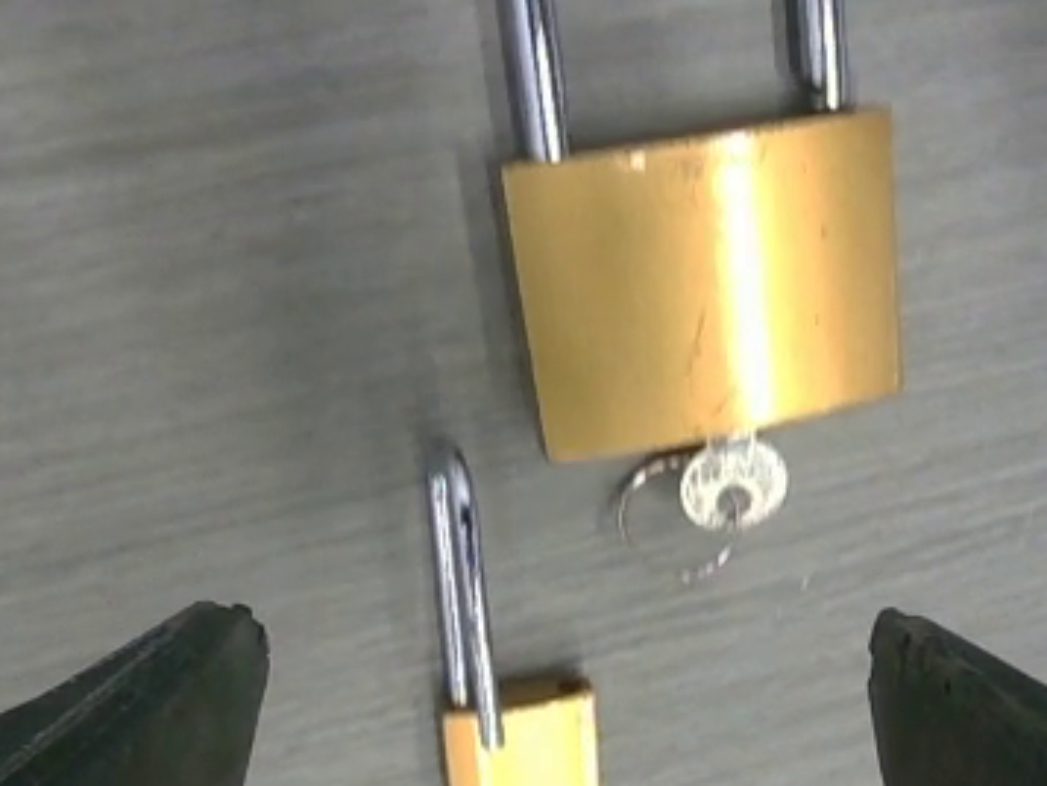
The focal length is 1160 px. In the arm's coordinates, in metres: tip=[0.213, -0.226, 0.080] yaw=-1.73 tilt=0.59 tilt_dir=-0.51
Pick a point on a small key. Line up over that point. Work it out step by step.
Small key: at (734, 488)
Spot straight below the gripper: (483, 479)
Gap right in the image ≈ 0.044 m
Gap up in the image ≈ -0.001 m
Image right, in the arm's axes = (cos(yaw), sin(yaw)) = (cos(-1.73), sin(-1.73)) = (-0.159, -0.987)
Image up, in the arm's axes = (-sin(yaw), cos(yaw)) = (0.987, -0.159)
Move = gap right × image right + gap up × image up = 0.044 × (-0.159, -0.987) + (-0.001) × (0.987, -0.159) = (-0.008, -0.043) m
Goal = tip + move = (0.213, -0.226) + (-0.008, -0.043) = (0.205, -0.269) m
Length of the move = √((-0.008)² + (-0.043)²) = 0.044 m
Lined up before moving (within 0.02 m)? 0.044 ≥ 0.02, so no
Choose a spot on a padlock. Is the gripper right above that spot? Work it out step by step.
Padlock: at (708, 277)
Spot straight below the gripper: (483, 479)
Gap right in the image ≈ 0.034 m
Gap up in the image ≈ 0.039 m
Image right, in the arm's axes = (cos(yaw), sin(yaw)) = (cos(-1.73), sin(-1.73)) = (-0.159, -0.987)
Image up, in the arm's axes = (-sin(yaw), cos(yaw)) = (0.987, -0.159)
Move = gap right × image right + gap up × image up = 0.034 × (-0.159, -0.987) + 0.039 × (0.987, -0.159) = (0.033, -0.040) m
Goal = tip + move = (0.213, -0.226) + (0.033, -0.040) = (0.246, -0.266) m
Length of the move = √(0.033² + (-0.040)²) = 0.052 m
Lined up (within 0.02 m)? 0.052 ≥ 0.02, so no
